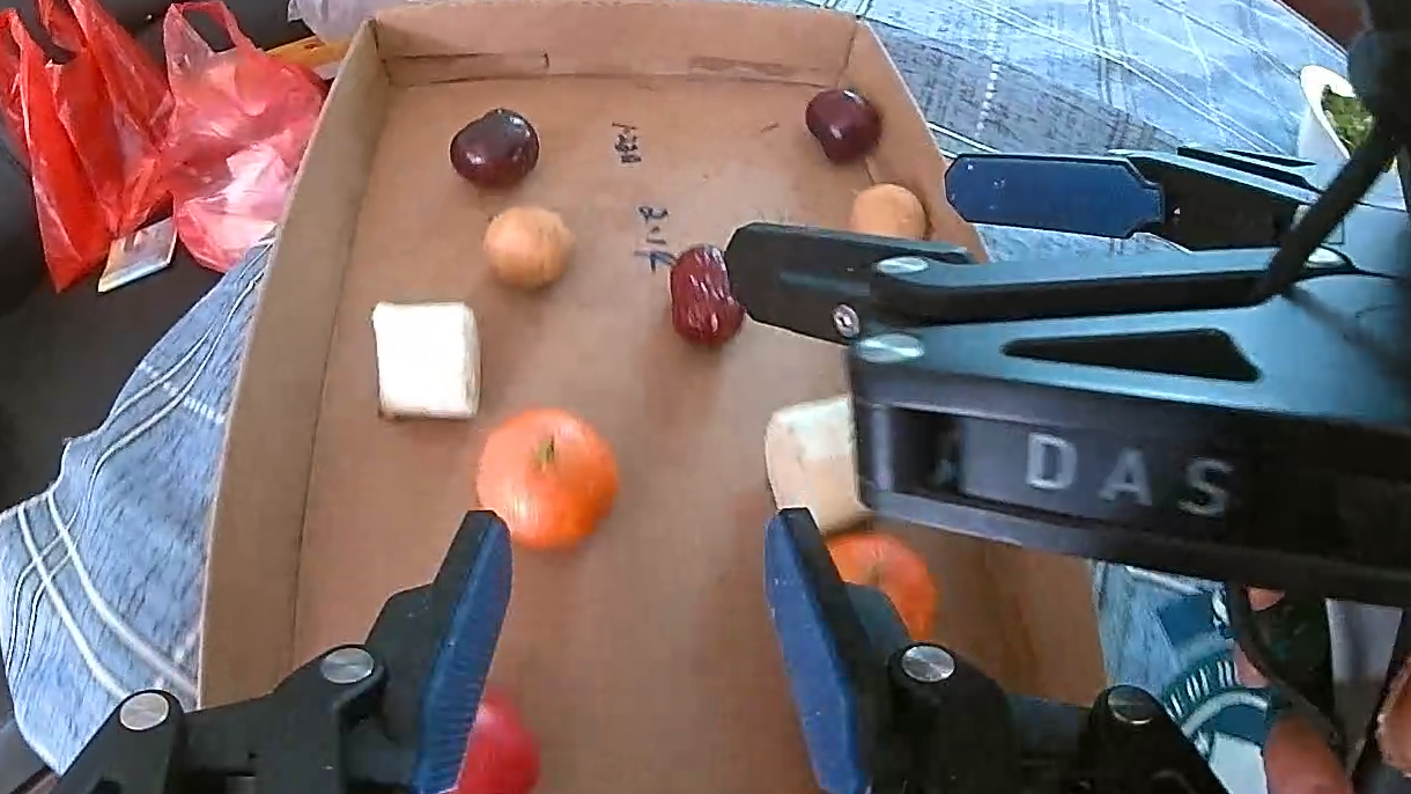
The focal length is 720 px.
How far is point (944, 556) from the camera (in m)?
0.180
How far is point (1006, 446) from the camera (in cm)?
6.6
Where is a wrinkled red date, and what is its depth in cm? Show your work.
Position in the image: (706, 313)
Opposite edges: (684, 252), (718, 344)
Span in the image = √((718 − 684)² + (344 − 252)²) = 98 px
Real span ≈ 2.9 cm
Distance = focal length × real span ÷ span in the image = 720 × 2.9 ÷ 98 = 21.3 cm
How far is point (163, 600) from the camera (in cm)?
15.2
